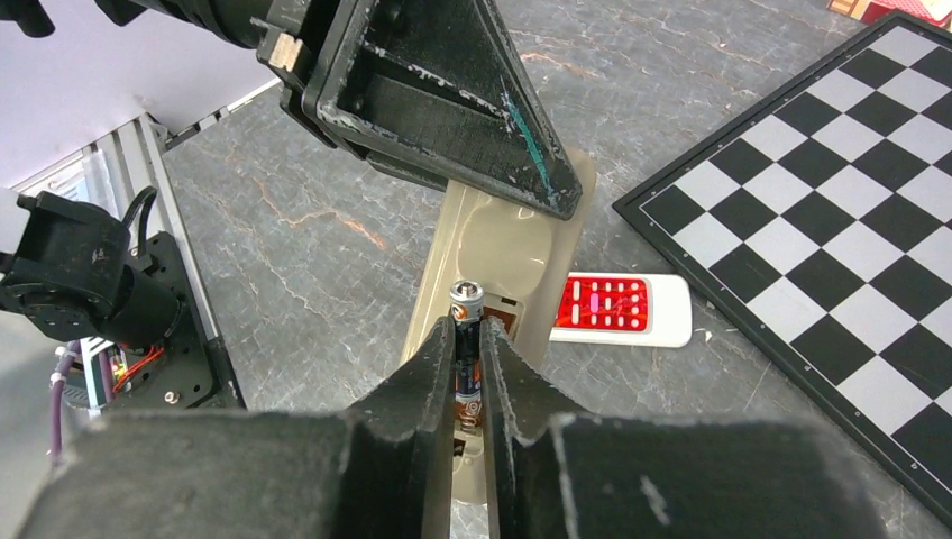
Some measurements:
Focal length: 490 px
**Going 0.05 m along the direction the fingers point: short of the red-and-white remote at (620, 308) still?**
yes

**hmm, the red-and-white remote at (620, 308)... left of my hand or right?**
Right.

